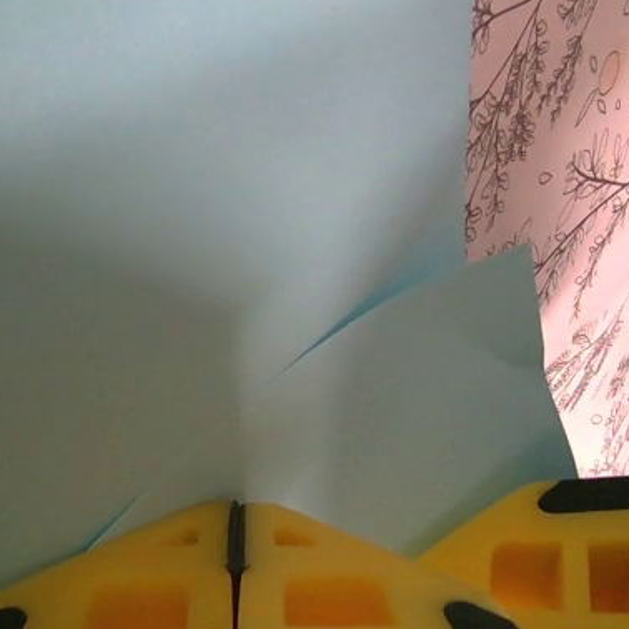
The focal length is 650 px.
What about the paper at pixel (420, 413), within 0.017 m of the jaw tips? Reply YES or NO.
NO

